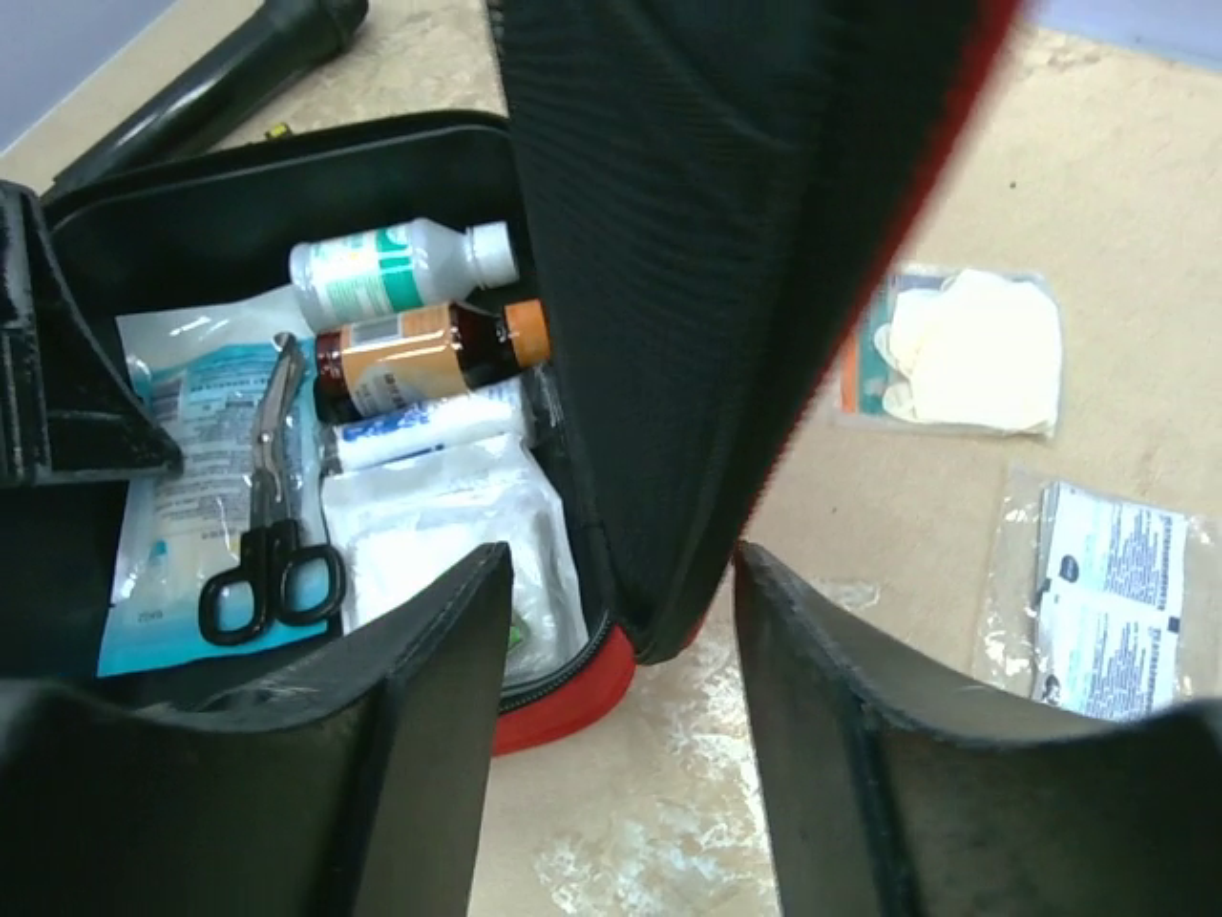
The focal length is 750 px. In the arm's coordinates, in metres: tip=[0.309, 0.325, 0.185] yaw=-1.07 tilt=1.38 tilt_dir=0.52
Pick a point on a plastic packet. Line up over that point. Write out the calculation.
Plastic packet: at (409, 516)
Spot straight below the gripper: (662, 717)
Error right in the picture ~ -0.100 m
Error up in the picture ~ 0.074 m
Picture right, in the arm's axes = (cos(yaw), sin(yaw)) = (cos(-1.07), sin(-1.07)) = (0.480, -0.877)
Picture up, in the arm's axes = (-sin(yaw), cos(yaw)) = (0.877, 0.480)
Move = error right * picture right + error up * picture up = -0.100 * (0.480, -0.877) + 0.074 * (0.877, 0.480) = (0.017, 0.123) m
New position = tip + move = (0.309, 0.325) + (0.017, 0.123) = (0.326, 0.448) m
Distance to move = sqrt(0.017**2 + 0.123**2) = 0.124 m
Lined up already (within 0.02 m)? 0.124 >= 0.02, so no
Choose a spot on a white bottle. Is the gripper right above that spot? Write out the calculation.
White bottle: at (409, 266)
Spot straight below the gripper: (662, 717)
Error right in the picture ~ -0.105 m
Error up in the picture ~ 0.184 m
Picture right, in the arm's axes = (cos(yaw), sin(yaw)) = (cos(-1.07), sin(-1.07)) = (0.480, -0.877)
Picture up, in the arm's axes = (-sin(yaw), cos(yaw)) = (0.877, 0.480)
Move = error right * picture right + error up * picture up = -0.105 * (0.480, -0.877) + 0.184 * (0.877, 0.480) = (0.111, 0.180) m
New position = tip + move = (0.309, 0.325) + (0.111, 0.180) = (0.420, 0.505) m
Distance to move = sqrt(0.111**2 + 0.180**2) = 0.211 m
Lined up (within 0.02 m)? 0.211 >= 0.02, so no
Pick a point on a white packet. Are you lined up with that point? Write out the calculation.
White packet: at (201, 362)
Spot straight below the gripper: (662, 717)
Error right in the picture ~ -0.213 m
Error up in the picture ~ 0.157 m
Picture right, in the arm's axes = (cos(yaw), sin(yaw)) = (cos(-1.07), sin(-1.07)) = (0.480, -0.877)
Picture up, in the arm's axes = (-sin(yaw), cos(yaw)) = (0.877, 0.480)
Move = error right * picture right + error up * picture up = -0.213 * (0.480, -0.877) + 0.157 * (0.877, 0.480) = (0.035, 0.262) m
New position = tip + move = (0.309, 0.325) + (0.035, 0.262) = (0.344, 0.587) m
Distance to move = sqrt(0.035**2 + 0.262**2) = 0.264 m
Lined up (within 0.02 m)? 0.264 >= 0.02, so no
